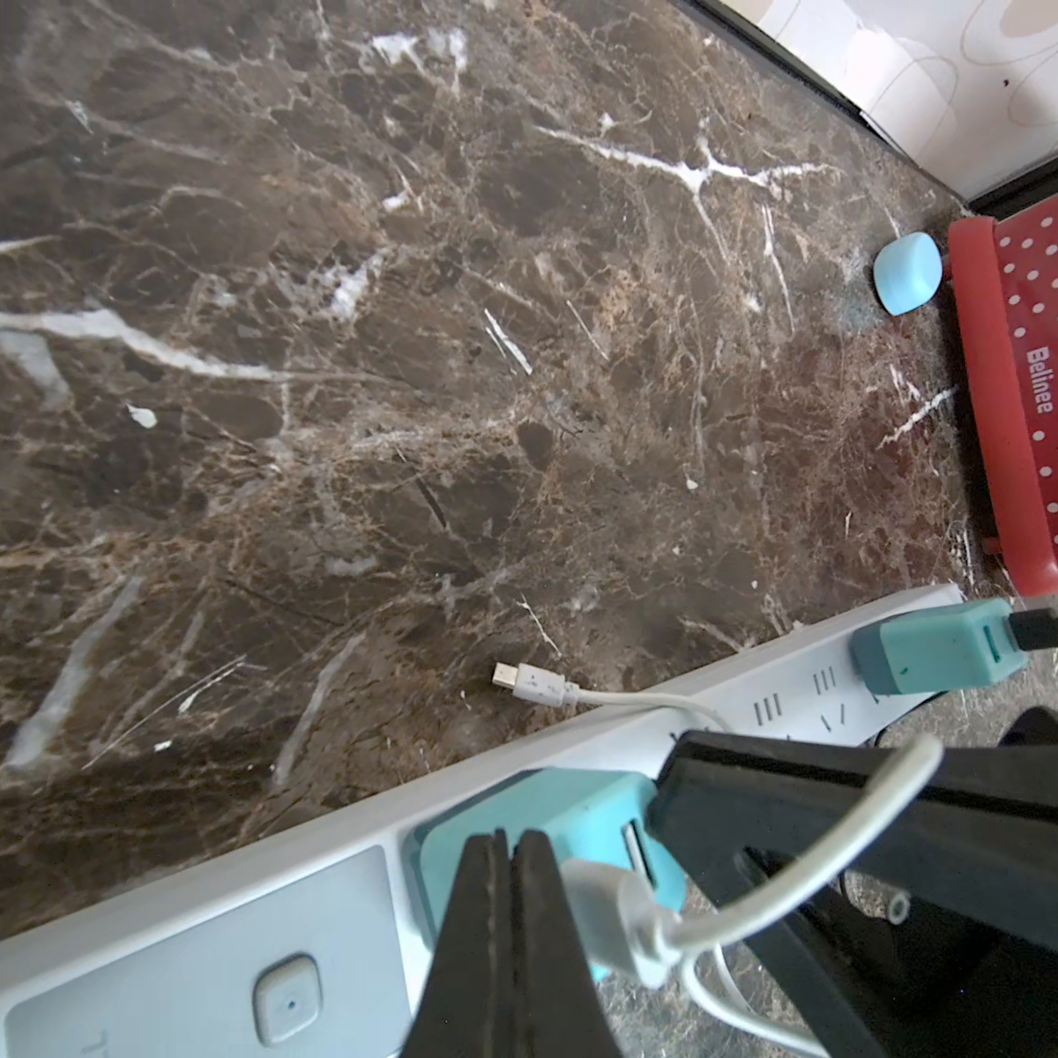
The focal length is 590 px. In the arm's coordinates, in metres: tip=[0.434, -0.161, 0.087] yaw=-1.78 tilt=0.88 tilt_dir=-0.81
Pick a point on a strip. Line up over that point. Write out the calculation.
Strip: pixel (212, 942)
Going straight down, the gripper lands at: (359, 797)
Gap right in the picture: about -0.033 m
Gap up in the picture: about -0.017 m
Picture right, in the arm's axes = (cos(yaw), sin(yaw)) = (cos(-1.78), sin(-1.78)) = (-0.208, -0.978)
Picture up, in the arm's axes = (-sin(yaw), cos(yaw)) = (0.978, -0.208)
Move = gap right * picture right + gap up * picture up = -0.033 * (-0.208, -0.978) + (-0.017) * (0.978, -0.208) = (-0.010, 0.036) m
Goal = tip + move = (0.434, -0.161) + (-0.010, 0.036) = (0.424, -0.125) m
Distance to move = sqrt((-0.010)^2 + 0.036^2) = 0.037 m
Already lined up (within 0.02 m)? 0.037 >= 0.02, so no
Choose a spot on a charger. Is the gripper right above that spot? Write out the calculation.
Charger: pixel (580, 802)
Going straight down, the gripper lands at: (359, 797)
Gap right in the picture: about 0.025 m
Gap up in the picture: about 0.004 m
Picture right, in the arm's axes = (cos(yaw), sin(yaw)) = (cos(-1.78), sin(-1.78)) = (-0.208, -0.978)
Picture up, in the arm's axes = (-sin(yaw), cos(yaw)) = (0.978, -0.208)
Move = gap right * picture right + gap up * picture up = 0.025 * (-0.208, -0.978) + 0.004 * (0.978, -0.208) = (-0.001, -0.025) m
Goal = tip + move = (0.434, -0.161) + (-0.001, -0.025) = (0.433, -0.186) m
Distance to move = sqrt((-0.001)^2 + (-0.025)^2) = 0.025 m
Lined up (within 0.02 m)? 0.025 >= 0.02, so no
